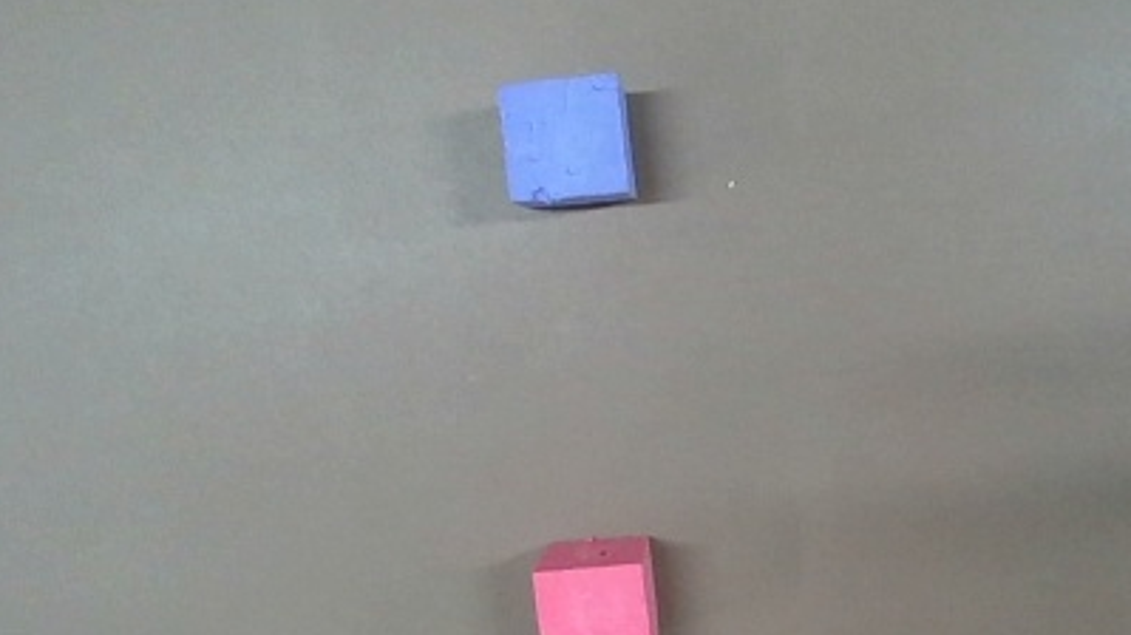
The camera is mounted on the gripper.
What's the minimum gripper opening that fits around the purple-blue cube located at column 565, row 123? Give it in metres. 0.061 m
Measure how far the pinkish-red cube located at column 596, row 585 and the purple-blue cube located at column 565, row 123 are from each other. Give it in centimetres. 24.0 cm
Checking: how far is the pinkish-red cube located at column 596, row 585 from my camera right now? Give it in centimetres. 58.9 cm
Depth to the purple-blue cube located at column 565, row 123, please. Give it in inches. 21.7 in
